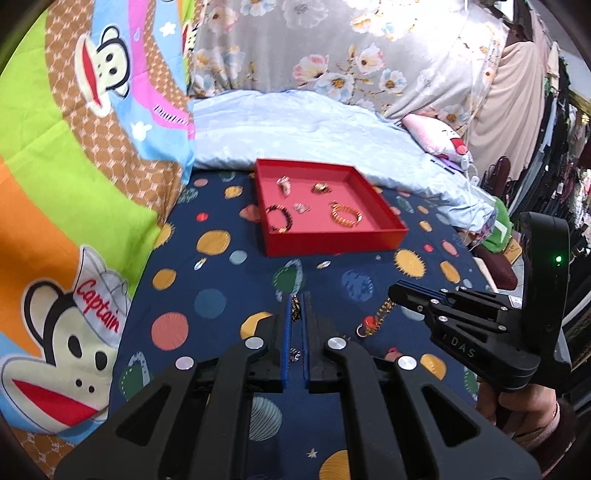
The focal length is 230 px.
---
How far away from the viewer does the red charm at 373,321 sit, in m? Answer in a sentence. From the lens, the red charm at 373,321 is about 0.279 metres away.
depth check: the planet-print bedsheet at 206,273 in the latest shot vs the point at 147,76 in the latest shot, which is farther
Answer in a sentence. For the planet-print bedsheet at 206,273 in the latest shot versus the point at 147,76 in the latest shot, the deeper object is the point at 147,76 in the latest shot.
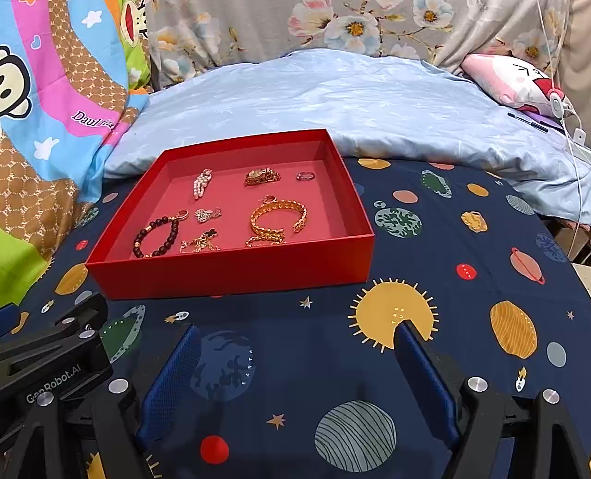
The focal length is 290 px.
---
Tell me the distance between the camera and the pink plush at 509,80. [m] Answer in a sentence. The pink plush at 509,80 appears at a camera distance of 0.643 metres.
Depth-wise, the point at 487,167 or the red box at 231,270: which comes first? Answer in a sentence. Depth-wise, of the point at 487,167 and the red box at 231,270, the nearer is the red box at 231,270.
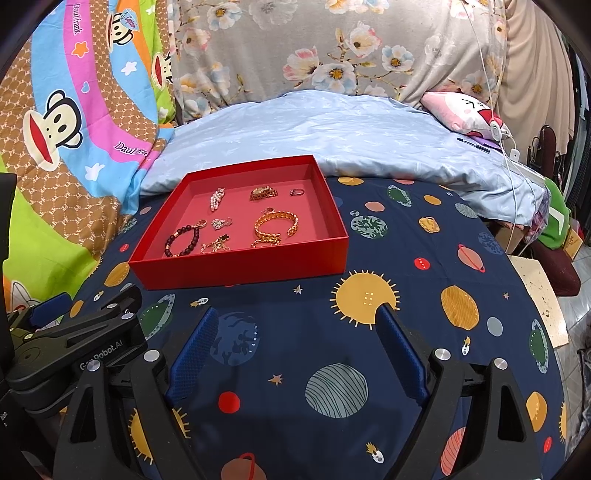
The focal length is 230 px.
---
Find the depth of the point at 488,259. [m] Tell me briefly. The scene depth at the point at 488,259 is 0.236 metres.
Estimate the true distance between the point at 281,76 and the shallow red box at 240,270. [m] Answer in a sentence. The vector from the point at 281,76 to the shallow red box at 240,270 has a length of 1.079 metres.
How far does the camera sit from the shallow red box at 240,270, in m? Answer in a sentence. The picture puts the shallow red box at 240,270 at a depth of 0.222 metres.
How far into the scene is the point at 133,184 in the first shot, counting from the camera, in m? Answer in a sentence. The point at 133,184 in the first shot appears at a camera distance of 0.295 metres.
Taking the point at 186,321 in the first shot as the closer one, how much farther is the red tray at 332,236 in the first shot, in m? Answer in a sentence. The range offset of the red tray at 332,236 in the first shot beyond the point at 186,321 in the first shot is 0.094 metres.
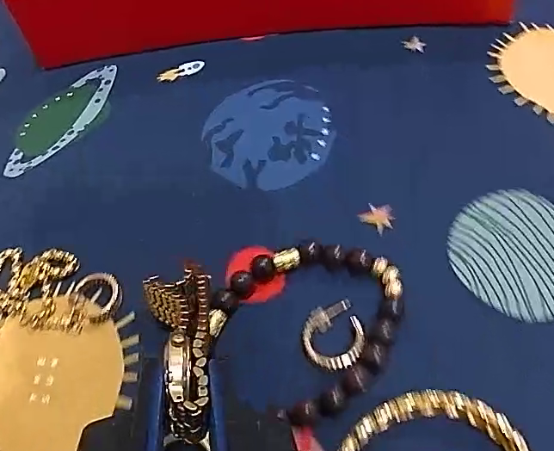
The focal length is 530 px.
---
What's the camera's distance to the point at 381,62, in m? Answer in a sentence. The z-distance from the camera to the point at 381,62 is 0.217 metres.
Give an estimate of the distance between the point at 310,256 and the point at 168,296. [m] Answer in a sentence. The segment joining the point at 310,256 and the point at 168,296 has a length of 0.046 metres.
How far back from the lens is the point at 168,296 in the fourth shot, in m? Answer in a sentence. The point at 168,296 in the fourth shot has a depth from the camera of 0.157 metres.
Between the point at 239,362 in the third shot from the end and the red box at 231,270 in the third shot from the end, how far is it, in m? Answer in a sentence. The point at 239,362 in the third shot from the end lies at a distance from the red box at 231,270 in the third shot from the end of about 0.067 metres.
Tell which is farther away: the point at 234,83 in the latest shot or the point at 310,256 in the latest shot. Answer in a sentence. Of the point at 234,83 in the latest shot and the point at 310,256 in the latest shot, the more remote from the camera is the point at 234,83 in the latest shot.
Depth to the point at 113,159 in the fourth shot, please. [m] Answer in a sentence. The scene depth at the point at 113,159 in the fourth shot is 0.207 metres.
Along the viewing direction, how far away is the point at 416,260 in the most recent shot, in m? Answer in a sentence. The camera is separated from the point at 416,260 in the most recent shot by 0.163 metres.
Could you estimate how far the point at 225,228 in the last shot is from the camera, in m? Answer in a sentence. From where the picture was taken, the point at 225,228 in the last shot is about 0.180 metres away.
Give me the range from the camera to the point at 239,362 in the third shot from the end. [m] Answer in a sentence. The range from the camera to the point at 239,362 in the third shot from the end is 0.183 metres.
